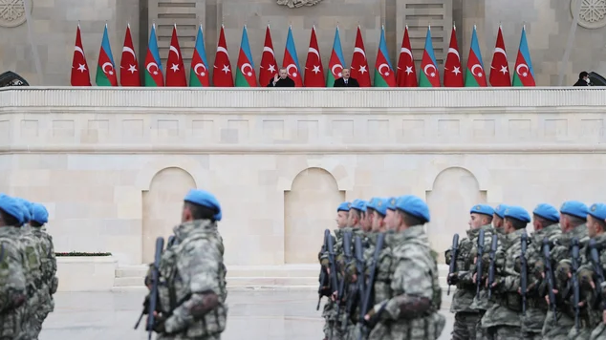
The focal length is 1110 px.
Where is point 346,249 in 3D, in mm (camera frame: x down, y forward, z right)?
(760, 10565, 414)

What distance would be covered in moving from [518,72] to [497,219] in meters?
18.5

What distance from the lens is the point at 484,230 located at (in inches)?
454

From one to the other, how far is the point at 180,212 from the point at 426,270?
17.1 m

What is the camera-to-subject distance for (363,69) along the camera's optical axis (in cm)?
3063

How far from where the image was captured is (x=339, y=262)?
10.7 metres

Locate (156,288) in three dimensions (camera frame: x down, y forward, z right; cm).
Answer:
(87, 809, -107)

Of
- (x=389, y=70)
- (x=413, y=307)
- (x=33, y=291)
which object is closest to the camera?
(x=413, y=307)

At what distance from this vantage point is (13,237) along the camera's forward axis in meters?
8.76

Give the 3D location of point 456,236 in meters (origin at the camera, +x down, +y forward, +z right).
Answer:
(0.74, 12.36, 1.71)

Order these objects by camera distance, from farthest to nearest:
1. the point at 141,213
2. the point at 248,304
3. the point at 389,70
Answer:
the point at 389,70 > the point at 141,213 > the point at 248,304

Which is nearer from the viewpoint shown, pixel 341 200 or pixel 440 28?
pixel 341 200

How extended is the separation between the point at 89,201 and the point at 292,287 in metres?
5.17

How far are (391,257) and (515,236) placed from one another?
3.48 m

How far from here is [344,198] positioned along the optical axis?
25.2 m

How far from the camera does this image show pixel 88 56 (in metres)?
33.1

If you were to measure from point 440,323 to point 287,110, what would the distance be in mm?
17260

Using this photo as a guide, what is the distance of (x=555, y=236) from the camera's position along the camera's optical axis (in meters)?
10.2

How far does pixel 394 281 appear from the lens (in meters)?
7.99

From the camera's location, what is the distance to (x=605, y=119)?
83.0ft

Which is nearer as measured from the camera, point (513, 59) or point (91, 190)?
point (91, 190)

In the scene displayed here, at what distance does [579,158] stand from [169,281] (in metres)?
18.6

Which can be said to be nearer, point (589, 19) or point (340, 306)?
point (340, 306)
